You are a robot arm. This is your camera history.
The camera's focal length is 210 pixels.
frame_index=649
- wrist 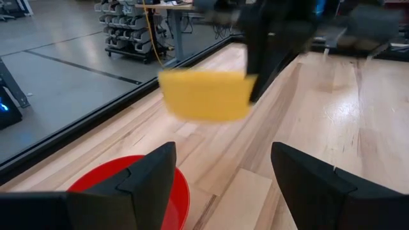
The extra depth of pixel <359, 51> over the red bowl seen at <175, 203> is 399mm.
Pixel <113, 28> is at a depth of 3372mm.
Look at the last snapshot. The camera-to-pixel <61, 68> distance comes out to 3053mm.
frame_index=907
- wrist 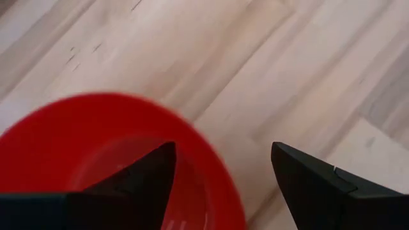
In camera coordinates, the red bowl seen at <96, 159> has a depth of 121mm.
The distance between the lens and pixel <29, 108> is 137mm.
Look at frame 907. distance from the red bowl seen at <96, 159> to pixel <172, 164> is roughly 53mm
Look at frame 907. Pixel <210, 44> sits 134mm from the camera.
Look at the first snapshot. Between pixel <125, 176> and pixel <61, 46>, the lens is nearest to pixel <125, 176>.
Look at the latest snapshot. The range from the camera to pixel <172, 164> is 100mm.
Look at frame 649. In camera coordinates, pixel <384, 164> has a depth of 272mm.
